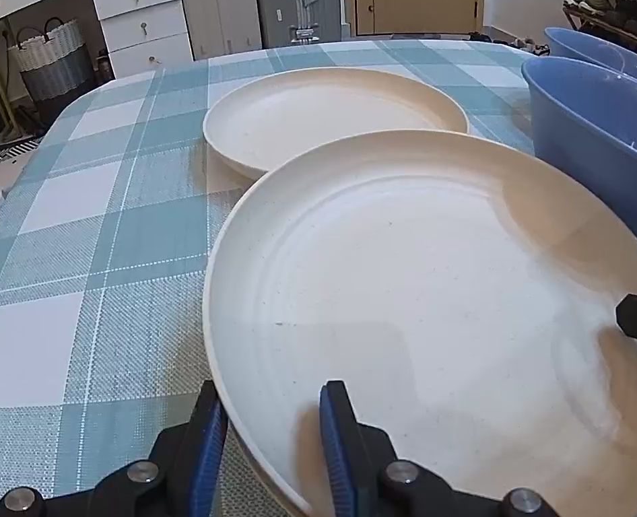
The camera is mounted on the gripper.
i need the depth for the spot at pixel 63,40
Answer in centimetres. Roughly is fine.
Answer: about 160 cm
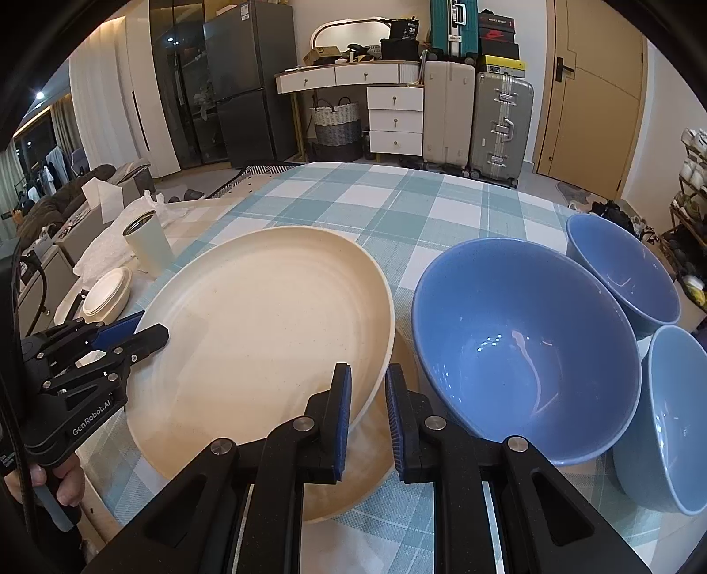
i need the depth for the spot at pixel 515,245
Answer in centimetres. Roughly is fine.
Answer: about 21 cm
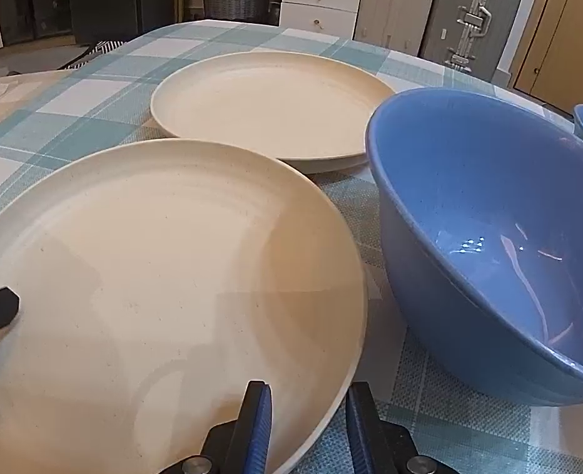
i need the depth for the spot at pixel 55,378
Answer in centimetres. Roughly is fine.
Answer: about 14 cm
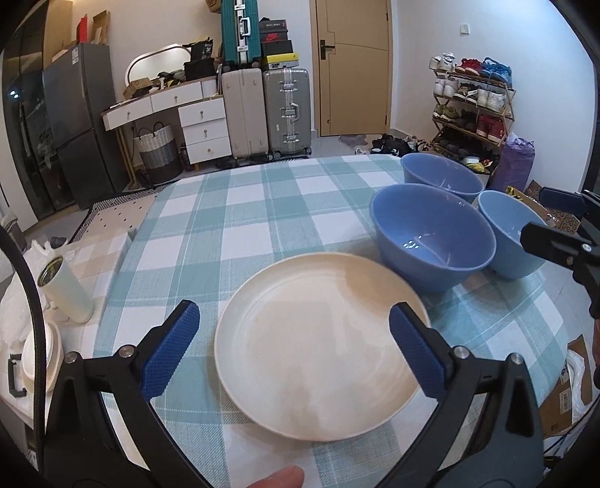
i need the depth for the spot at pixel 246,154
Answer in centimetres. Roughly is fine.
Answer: about 211 cm
